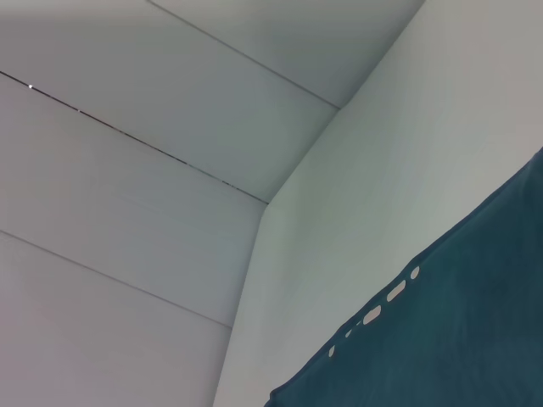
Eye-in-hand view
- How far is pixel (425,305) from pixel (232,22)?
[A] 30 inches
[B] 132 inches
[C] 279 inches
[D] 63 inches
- [A] 30 inches
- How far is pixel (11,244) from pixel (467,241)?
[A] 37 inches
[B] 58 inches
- [A] 37 inches
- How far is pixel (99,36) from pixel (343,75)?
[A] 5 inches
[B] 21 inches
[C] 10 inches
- [B] 21 inches
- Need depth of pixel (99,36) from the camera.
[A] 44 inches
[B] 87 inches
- [A] 44 inches
